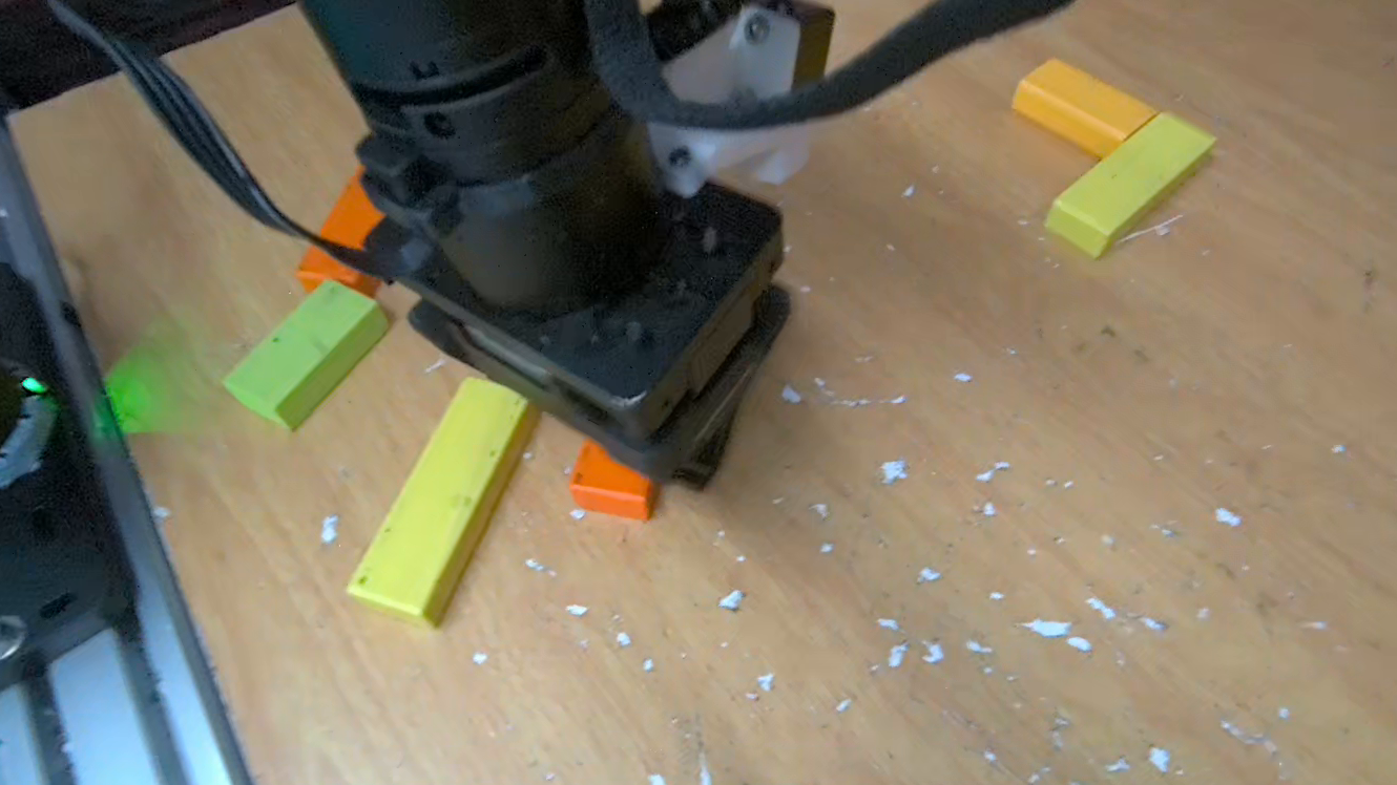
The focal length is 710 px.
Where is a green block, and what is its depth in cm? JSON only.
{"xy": [292, 369], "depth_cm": 28.4}
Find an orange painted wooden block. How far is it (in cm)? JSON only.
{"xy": [607, 488], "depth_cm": 25.3}
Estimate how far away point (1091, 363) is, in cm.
28.7
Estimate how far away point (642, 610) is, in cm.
24.5
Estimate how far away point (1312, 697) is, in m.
0.223
